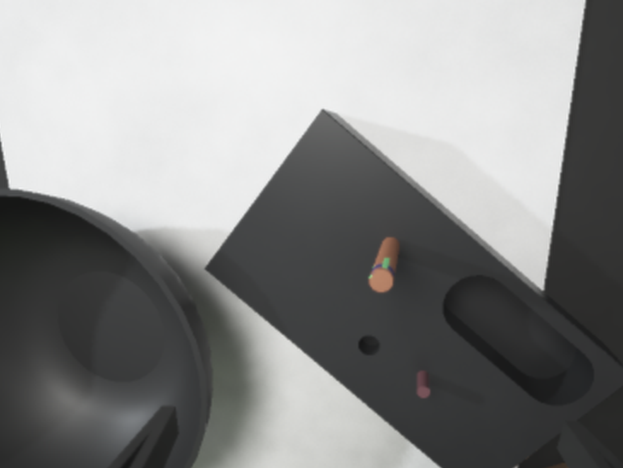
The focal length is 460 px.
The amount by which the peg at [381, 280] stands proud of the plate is 5 cm.
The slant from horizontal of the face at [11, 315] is 40°.
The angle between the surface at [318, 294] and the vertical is 90°.
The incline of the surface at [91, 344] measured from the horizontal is 0°.
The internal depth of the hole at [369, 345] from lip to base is 1 cm.
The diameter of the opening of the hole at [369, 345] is 1 cm.
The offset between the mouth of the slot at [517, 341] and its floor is 2 cm.
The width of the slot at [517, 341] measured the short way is 3 cm.
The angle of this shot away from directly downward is 17°.
